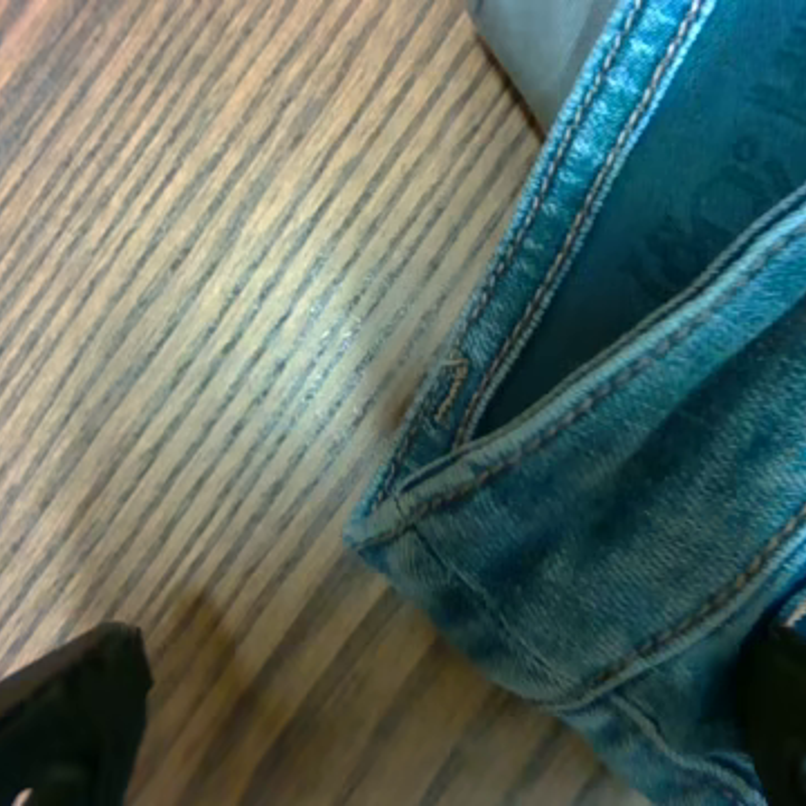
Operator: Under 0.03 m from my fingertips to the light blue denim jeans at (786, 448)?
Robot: nope
